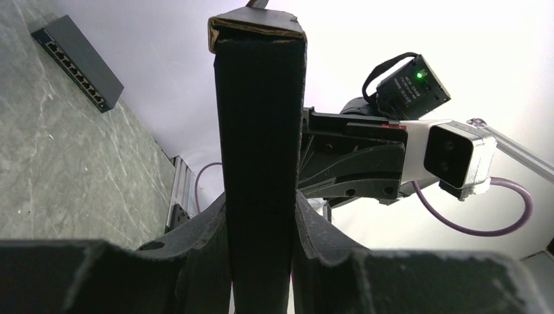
Q1. closest to cam between the surface at (x=111, y=192) and the surface at (x=451, y=125)?
A1. the surface at (x=451, y=125)

Q2. How far is the surface at (x=324, y=223) from where the picture was taken? Write numbers in words.
A2. four inches

Q3. depth from camera for the surface at (x=205, y=65)
Write numbers in words.
A3. twenty-eight inches

Q4. In this photo, does the surface at (x=411, y=214) lie less than 34 inches from the point the shot was taken from? Write 1 for yes and 0 for no.
A4. 0

Q5. Quick one: the surface at (x=534, y=71) nearer the lens than the surface at (x=117, y=146)? Write 1 for yes and 0 for no.
A5. 0

